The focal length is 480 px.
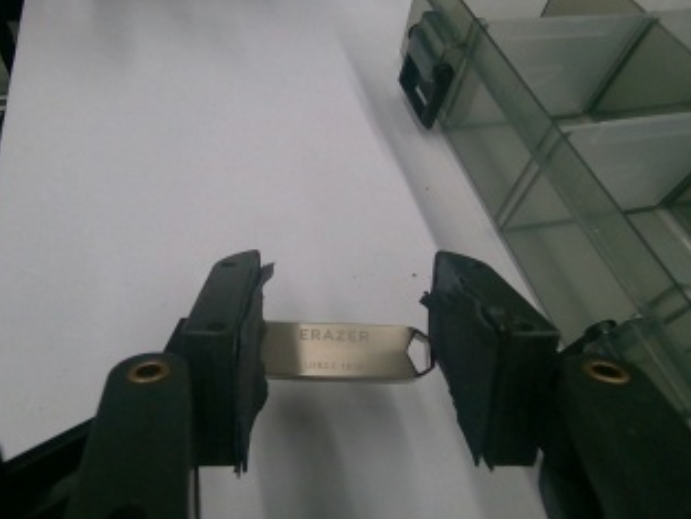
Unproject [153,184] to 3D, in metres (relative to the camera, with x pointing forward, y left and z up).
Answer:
(0.151, 0.062, 0.024)

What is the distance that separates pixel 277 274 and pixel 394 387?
45mm

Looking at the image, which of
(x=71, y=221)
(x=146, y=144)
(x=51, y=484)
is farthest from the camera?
(x=146, y=144)

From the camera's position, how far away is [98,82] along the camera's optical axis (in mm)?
175

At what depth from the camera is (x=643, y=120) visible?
0.430 feet

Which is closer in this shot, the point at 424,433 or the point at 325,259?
the point at 424,433

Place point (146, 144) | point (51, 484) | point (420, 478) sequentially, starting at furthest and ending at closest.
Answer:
point (146, 144), point (420, 478), point (51, 484)

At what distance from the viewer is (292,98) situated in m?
0.185

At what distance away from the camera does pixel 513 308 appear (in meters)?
0.077

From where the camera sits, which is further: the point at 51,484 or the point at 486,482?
the point at 486,482

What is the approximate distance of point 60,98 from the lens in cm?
16.7

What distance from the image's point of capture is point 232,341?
6.7 centimetres

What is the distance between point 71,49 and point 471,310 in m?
0.190

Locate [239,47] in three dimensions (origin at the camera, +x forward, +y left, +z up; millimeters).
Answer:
(199, 45, 90)

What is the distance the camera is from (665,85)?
0.166 metres

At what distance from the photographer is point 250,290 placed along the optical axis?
80 millimetres

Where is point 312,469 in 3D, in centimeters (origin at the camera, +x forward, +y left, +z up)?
(11.1, 0.8, -4.9)

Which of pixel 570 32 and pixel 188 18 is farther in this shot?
pixel 188 18

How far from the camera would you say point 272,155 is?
0.166 meters

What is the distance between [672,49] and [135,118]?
0.181 m

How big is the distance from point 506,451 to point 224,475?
64mm

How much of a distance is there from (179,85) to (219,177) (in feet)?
0.170

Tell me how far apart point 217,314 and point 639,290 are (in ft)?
0.284
